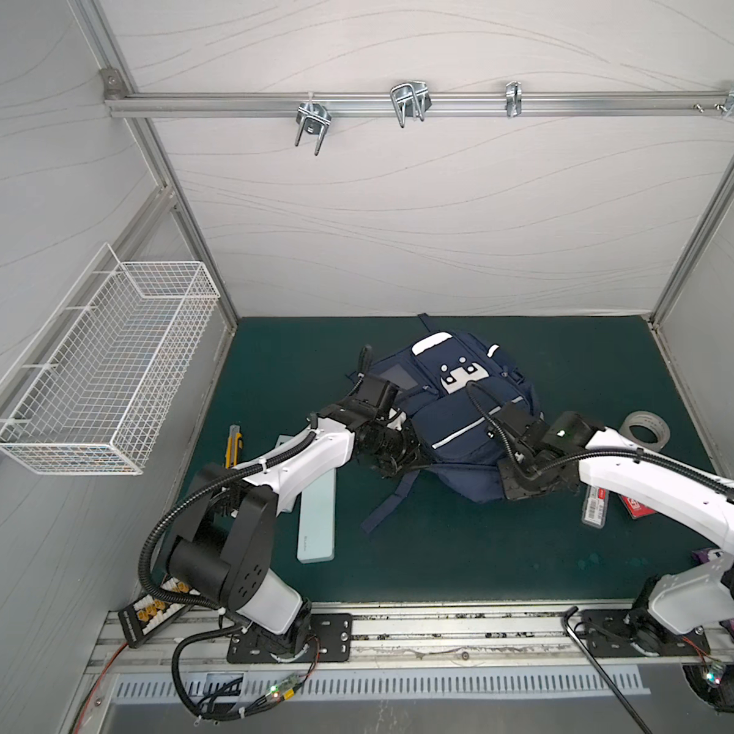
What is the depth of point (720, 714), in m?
0.693
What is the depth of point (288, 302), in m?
1.235
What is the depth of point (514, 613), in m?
0.788
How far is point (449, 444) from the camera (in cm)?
87.8
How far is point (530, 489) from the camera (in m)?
0.694
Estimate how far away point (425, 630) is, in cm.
76.9
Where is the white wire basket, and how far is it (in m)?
(138, 327), 0.780 m
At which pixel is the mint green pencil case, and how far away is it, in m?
(317, 537), 0.839 m
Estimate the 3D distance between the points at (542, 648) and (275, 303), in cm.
100.8
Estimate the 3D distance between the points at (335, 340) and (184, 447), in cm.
43.8
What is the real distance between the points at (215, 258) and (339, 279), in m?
0.304
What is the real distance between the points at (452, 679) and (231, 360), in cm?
87.6
